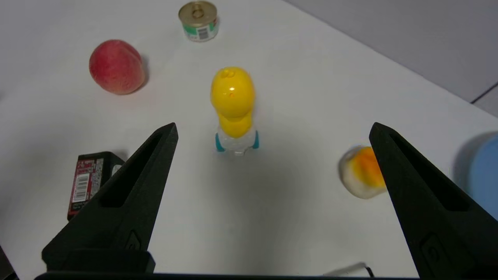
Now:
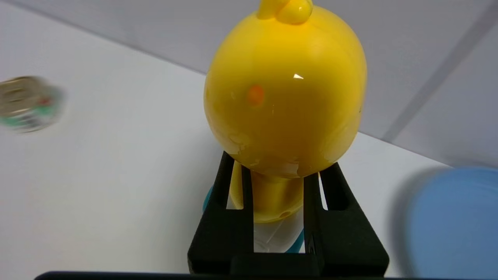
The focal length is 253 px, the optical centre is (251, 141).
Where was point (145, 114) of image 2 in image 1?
[277, 45]
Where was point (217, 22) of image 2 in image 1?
out of view
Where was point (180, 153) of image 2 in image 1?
[302, 78]
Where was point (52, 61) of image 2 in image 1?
out of view
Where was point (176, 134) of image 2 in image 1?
[300, 64]
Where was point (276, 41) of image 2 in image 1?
out of view
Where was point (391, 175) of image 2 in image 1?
[470, 132]
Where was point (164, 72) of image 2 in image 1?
[293, 15]
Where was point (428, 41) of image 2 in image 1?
out of view
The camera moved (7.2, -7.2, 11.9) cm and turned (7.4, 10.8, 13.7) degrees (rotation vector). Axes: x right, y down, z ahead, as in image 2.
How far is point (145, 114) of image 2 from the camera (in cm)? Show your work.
Same point in image 1: (277, 45)
Lens distortion: small
Without the rotation = (277, 45) rotated by (-7.4, -10.8, -13.7) degrees = (211, 82)
Parallax in x = 211 - 145 = 66 px
Pixels from centre = 211 - 251 = -40 px
Depth = (focal length * move right - pixels from centre * move ahead) / parallax = (253 * 7.2 - (-40) * 11.9) / 66 = (1821.6 - (-476)) / 66 = 2297.6 / 66 = 34.8 cm
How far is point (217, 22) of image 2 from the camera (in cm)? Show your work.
Same point in image 1: out of view, so can't triangulate
Depth by eye ~ 31.8 cm
